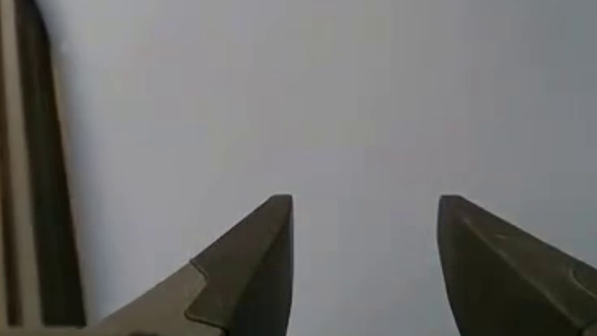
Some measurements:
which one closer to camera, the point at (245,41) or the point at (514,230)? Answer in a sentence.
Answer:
It looks like the point at (514,230) is nearer.
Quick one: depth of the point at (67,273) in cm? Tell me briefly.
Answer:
Close to 18.3 cm.
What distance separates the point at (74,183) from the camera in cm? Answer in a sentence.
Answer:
The camera is 20.3 cm from the point at (74,183).
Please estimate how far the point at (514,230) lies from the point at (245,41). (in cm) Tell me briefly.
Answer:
Around 13.5 cm.
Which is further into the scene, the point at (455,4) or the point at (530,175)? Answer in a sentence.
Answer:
The point at (455,4) is deeper.
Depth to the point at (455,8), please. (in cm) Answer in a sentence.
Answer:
It's about 16.6 cm away.
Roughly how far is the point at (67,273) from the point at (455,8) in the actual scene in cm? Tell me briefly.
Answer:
roughly 15.6 cm
